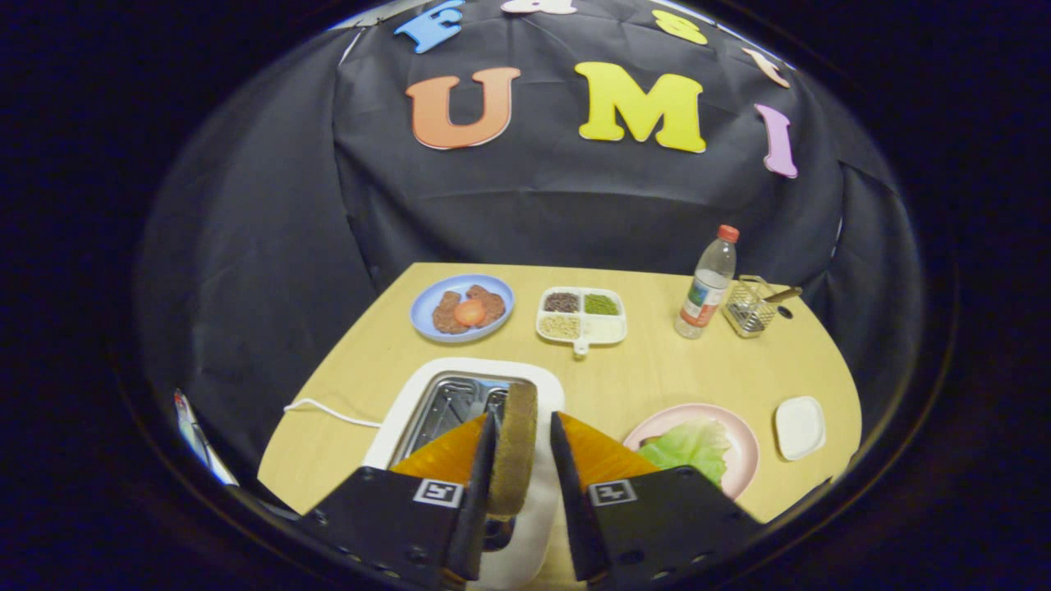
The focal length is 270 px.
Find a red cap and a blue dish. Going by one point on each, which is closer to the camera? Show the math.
Red cap: at (727, 232), depth: about 30.2 cm
Blue dish: at (457, 284), depth: about 55.2 cm
Compare the depths: 30.2 < 55.2
Closer: red cap
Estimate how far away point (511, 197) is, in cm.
64.6
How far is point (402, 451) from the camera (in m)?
0.123
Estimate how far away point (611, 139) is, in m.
0.532
